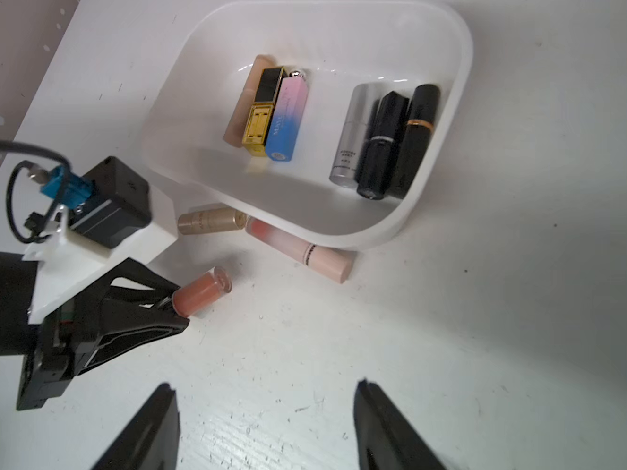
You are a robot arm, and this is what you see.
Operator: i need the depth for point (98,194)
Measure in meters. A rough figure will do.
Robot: Estimated at 0.13 meters.
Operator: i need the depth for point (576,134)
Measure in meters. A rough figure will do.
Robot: Estimated at 0.23 meters.
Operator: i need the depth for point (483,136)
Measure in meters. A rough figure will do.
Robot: Estimated at 0.24 meters.
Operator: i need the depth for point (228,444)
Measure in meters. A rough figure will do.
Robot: Estimated at 0.24 meters.
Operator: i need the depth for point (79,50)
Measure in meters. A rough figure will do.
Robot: Estimated at 0.46 meters.
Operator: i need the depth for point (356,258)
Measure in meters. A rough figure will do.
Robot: Estimated at 0.25 meters.
